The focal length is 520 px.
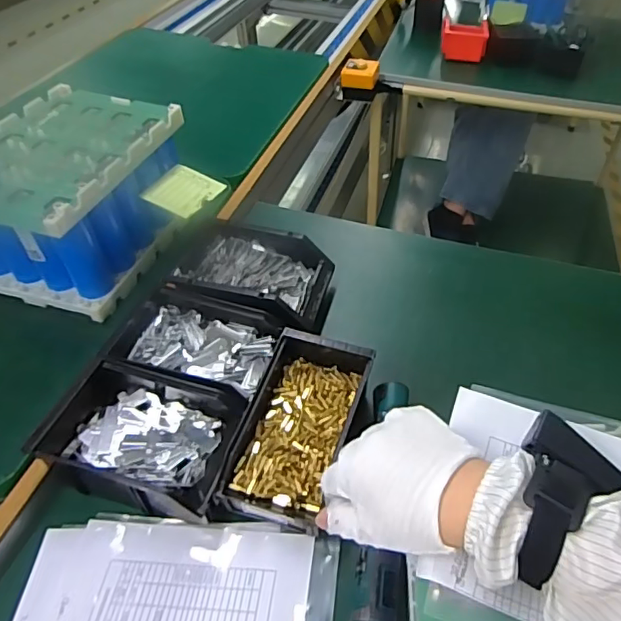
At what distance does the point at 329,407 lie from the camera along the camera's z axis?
1.876 feet

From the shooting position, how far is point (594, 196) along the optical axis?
5.501 ft

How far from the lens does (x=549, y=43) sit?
114.5 centimetres

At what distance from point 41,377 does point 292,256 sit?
0.31 meters

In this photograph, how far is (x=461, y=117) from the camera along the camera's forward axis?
5.050 ft

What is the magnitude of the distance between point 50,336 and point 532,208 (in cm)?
170.9

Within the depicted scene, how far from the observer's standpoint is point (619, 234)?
69.06 inches

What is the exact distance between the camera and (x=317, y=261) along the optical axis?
0.70 metres

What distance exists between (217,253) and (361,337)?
0.711 ft

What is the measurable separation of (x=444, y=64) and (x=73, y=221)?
40.09 inches

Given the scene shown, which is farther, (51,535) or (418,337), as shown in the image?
(418,337)

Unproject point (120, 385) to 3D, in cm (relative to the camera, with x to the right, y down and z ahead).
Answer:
(-19.4, 7.3, 60.0)

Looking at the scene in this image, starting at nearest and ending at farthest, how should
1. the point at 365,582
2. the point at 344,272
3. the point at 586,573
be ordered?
the point at 586,573 < the point at 365,582 < the point at 344,272

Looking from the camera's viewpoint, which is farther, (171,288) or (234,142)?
(234,142)

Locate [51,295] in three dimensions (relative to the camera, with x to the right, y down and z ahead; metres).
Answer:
(-0.295, -0.024, 0.661)

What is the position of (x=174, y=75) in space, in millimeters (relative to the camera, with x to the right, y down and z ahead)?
(-316, -558, 1215)

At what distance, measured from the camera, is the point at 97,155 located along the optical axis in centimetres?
62.1

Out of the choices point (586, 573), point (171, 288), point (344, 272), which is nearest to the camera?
point (586, 573)

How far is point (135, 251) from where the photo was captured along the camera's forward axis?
0.68m

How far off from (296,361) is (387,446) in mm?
241

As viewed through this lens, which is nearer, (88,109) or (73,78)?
(88,109)

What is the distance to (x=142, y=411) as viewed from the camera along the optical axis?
0.61m

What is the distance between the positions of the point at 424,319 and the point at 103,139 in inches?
18.12
